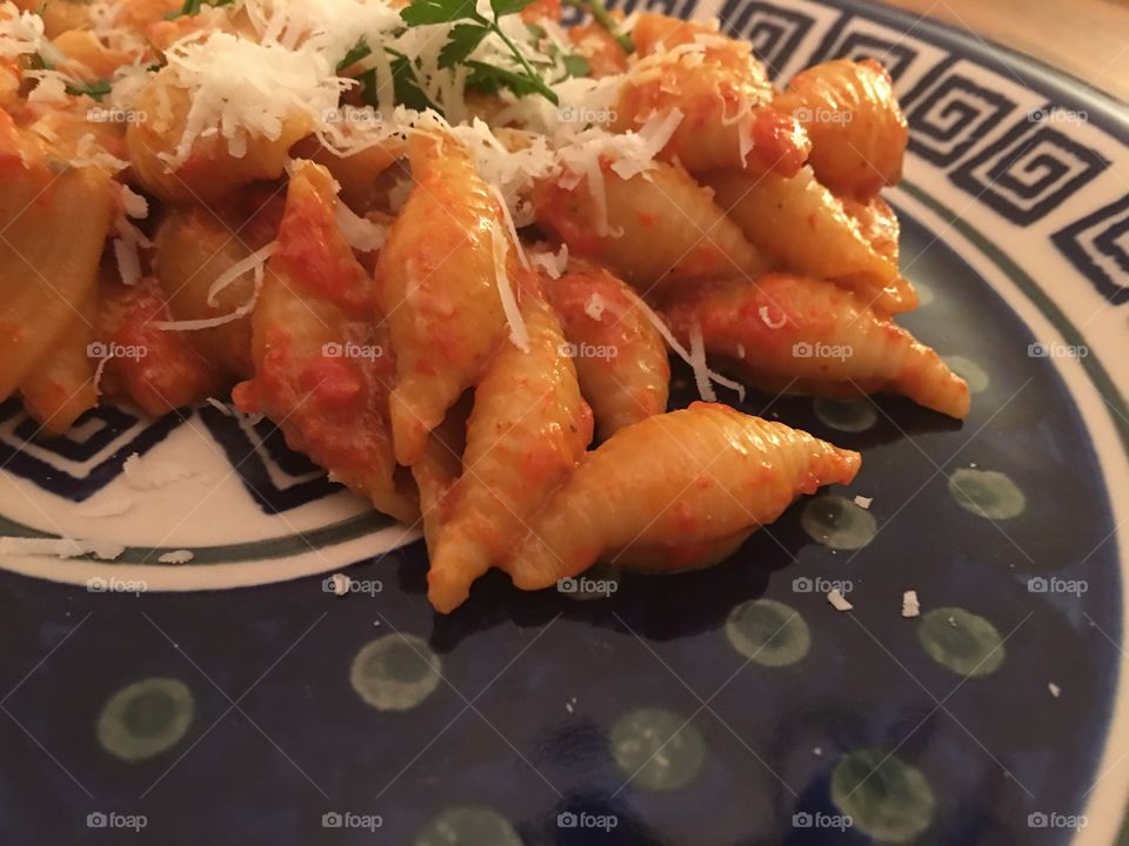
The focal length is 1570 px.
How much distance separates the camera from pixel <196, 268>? 164 mm
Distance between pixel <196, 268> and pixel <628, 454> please 51 mm
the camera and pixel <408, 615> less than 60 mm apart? no
